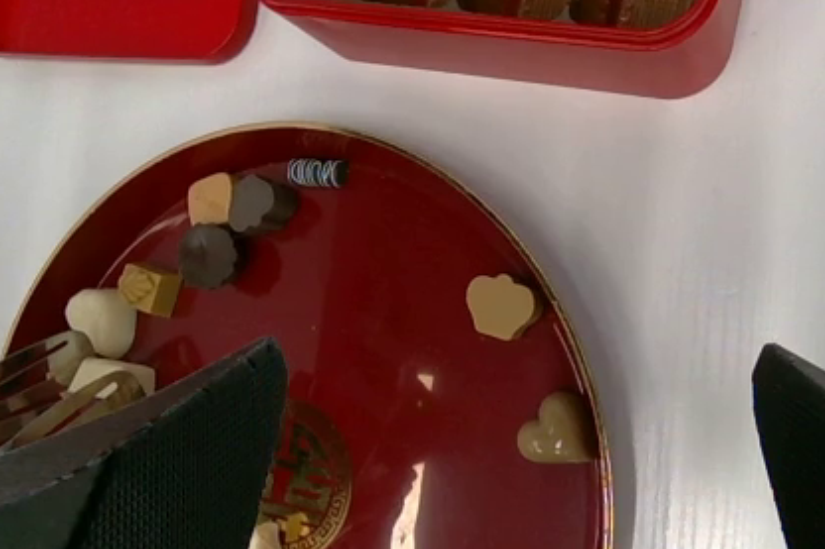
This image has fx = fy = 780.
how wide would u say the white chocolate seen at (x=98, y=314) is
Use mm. 23 millimetres
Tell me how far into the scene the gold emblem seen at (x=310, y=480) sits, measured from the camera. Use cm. 32.9 centimetres
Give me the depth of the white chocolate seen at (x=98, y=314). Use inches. 14.0 inches
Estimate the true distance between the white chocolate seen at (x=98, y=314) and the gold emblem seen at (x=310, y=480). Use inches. 5.1 inches
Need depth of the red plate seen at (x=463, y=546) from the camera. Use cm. 30.4 centimetres
